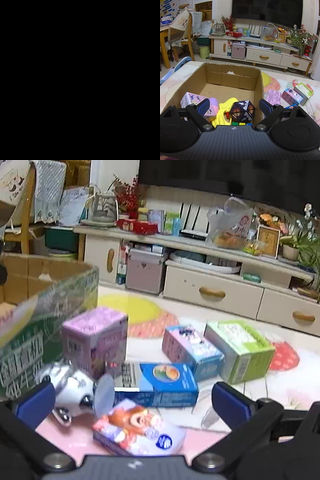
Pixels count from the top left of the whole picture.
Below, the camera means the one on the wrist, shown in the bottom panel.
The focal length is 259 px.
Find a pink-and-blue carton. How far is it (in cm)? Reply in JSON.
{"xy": [192, 351], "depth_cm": 30.2}
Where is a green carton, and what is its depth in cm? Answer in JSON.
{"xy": [240, 351], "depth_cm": 28.7}
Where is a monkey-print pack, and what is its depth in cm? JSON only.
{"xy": [139, 428], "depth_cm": 20.8}
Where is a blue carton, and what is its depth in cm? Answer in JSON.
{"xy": [160, 386], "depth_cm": 25.9}
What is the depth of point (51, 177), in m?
1.420
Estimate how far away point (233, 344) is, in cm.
30.3
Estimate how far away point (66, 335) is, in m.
0.270
